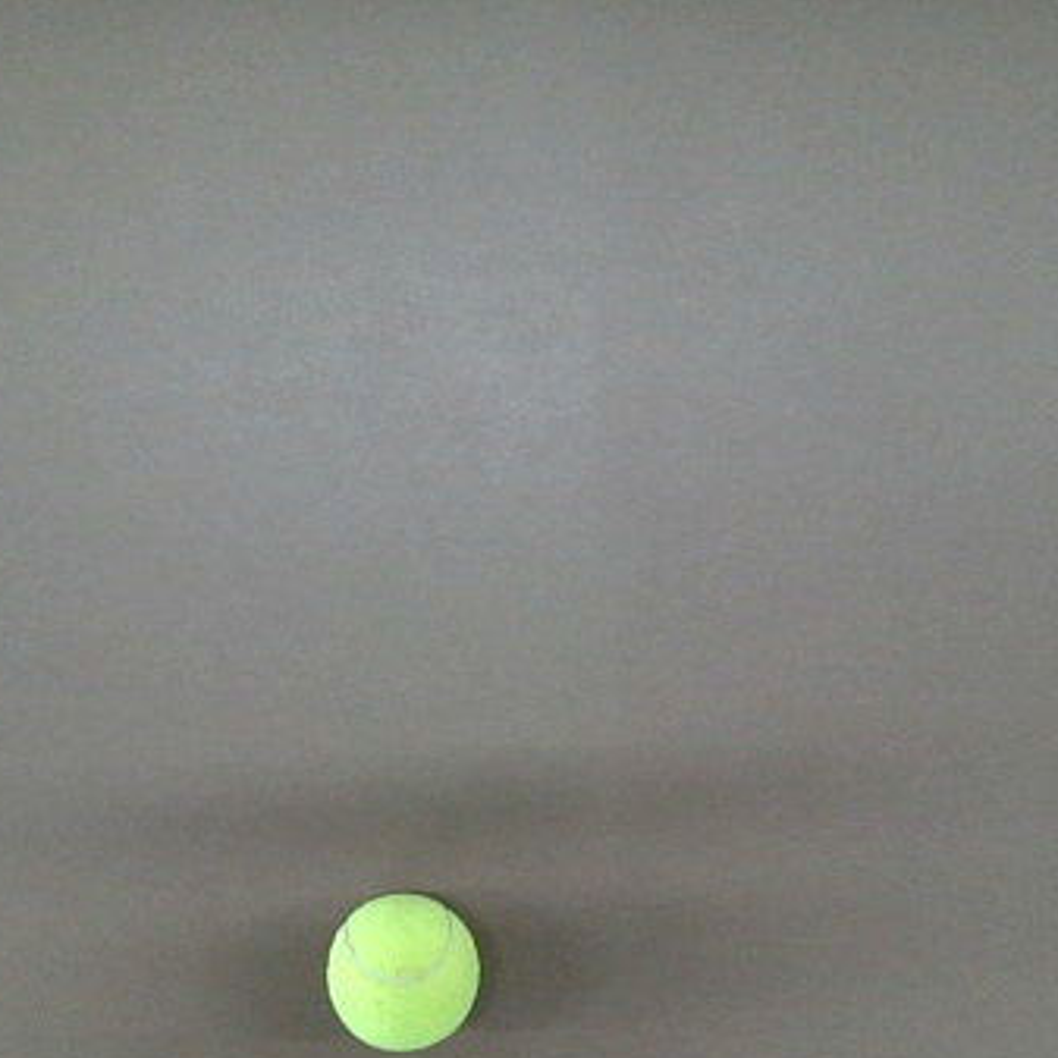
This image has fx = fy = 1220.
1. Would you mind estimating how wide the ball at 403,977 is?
Approx. 66 mm
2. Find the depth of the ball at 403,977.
Approx. 495 mm
